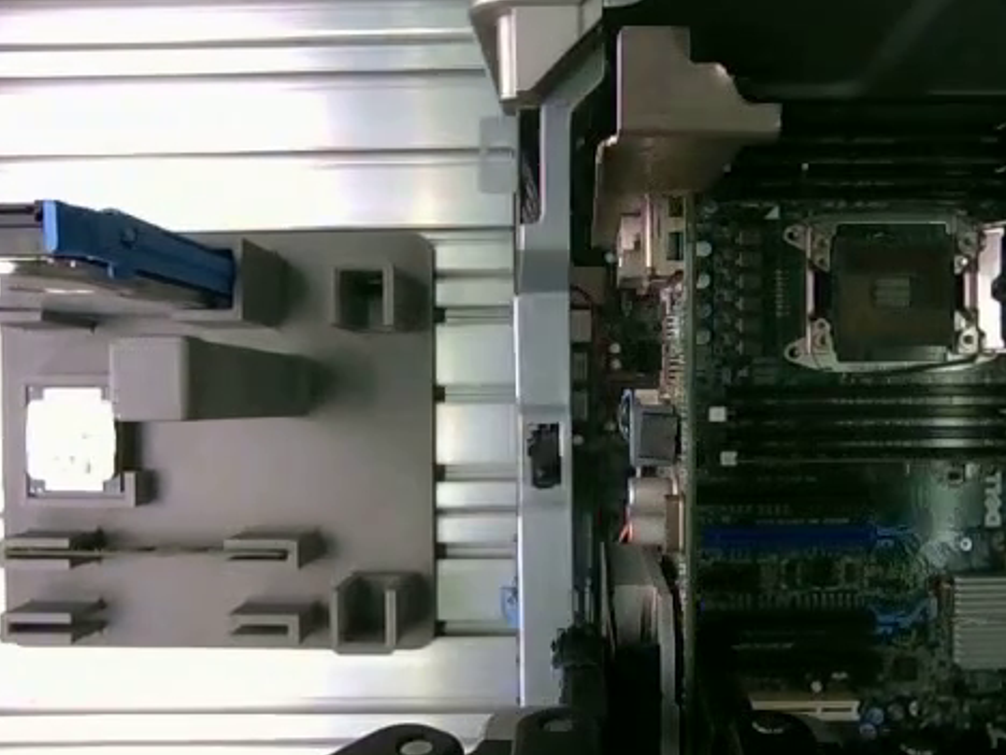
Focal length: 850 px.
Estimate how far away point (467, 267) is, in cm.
42.2
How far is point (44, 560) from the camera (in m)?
0.398
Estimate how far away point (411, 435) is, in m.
0.421
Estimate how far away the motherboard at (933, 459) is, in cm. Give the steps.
Actual size ~ 25.3 cm
Opposite edges: (925, 204), (942, 728)
Apparent size = sqrt((942 - 925)**2 + (728 - 204)**2) = 524 px
Distance = focal length * actual size / apparent size = 850 * 25.3 / 524 = 41.0 cm
